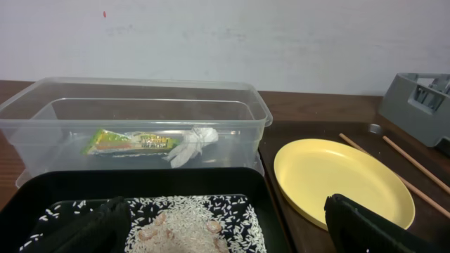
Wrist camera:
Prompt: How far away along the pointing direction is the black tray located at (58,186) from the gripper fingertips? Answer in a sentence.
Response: That'd be 13.3 cm.

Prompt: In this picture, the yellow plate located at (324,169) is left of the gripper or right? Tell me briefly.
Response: Easy: right.

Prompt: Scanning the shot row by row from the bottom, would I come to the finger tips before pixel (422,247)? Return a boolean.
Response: False.

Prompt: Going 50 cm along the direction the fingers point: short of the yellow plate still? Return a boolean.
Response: False

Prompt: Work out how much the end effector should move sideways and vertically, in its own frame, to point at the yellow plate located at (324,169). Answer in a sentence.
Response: Shift 15.4 cm right and 14.6 cm down.

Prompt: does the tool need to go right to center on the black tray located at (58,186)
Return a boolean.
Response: False

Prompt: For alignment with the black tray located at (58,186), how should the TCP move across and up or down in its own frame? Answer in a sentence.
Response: The gripper should go 19.4 cm left and 10.5 cm down.

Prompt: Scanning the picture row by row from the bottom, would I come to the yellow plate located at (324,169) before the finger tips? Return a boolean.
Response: False.

